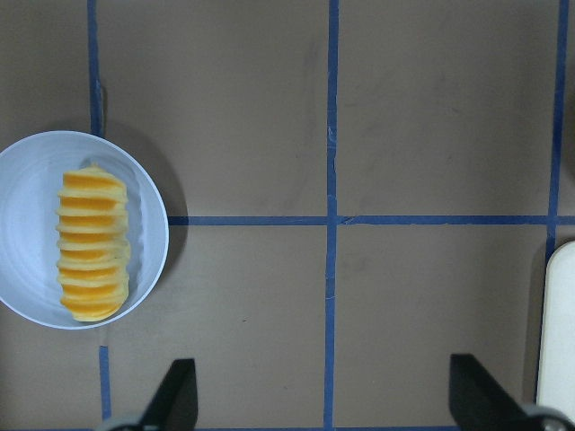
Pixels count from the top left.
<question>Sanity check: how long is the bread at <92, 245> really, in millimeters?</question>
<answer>Around 156 millimeters long.</answer>
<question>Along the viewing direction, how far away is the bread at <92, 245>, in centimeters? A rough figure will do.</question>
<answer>Roughly 40 centimeters from the viewpoint.</answer>
